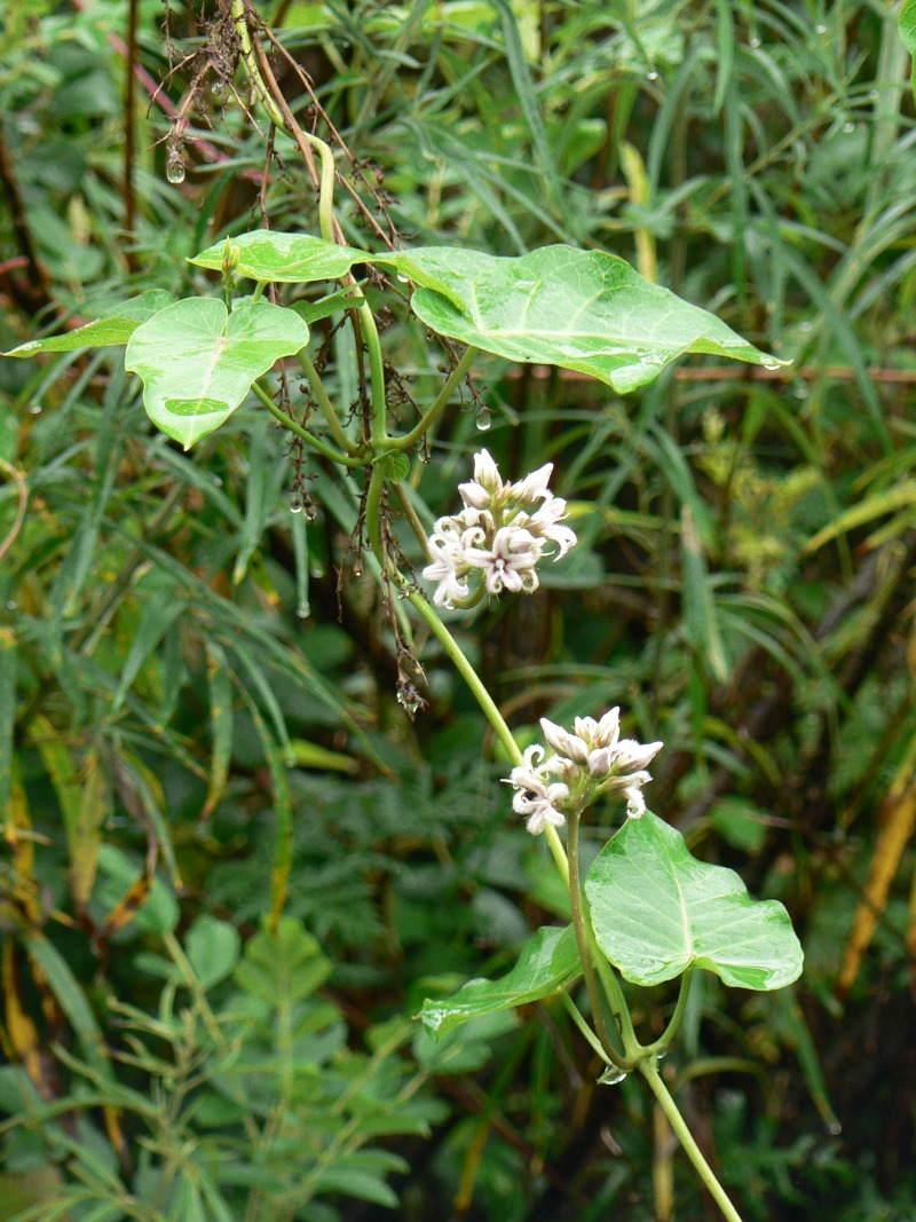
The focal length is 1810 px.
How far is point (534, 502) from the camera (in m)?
0.445
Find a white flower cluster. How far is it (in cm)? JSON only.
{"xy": [581, 771], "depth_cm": 42.7}
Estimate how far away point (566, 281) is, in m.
0.449
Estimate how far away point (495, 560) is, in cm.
42.9
